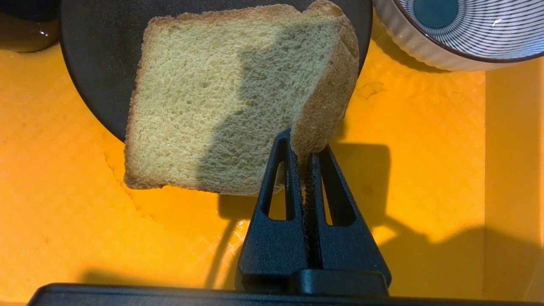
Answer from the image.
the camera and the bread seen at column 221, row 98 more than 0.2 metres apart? No.
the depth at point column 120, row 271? 0.184 metres.
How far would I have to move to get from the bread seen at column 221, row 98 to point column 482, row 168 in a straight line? Estimated: 0.178 metres.
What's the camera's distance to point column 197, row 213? Approximately 0.184 metres.
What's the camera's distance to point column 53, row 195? Estimated at 0.185 metres.
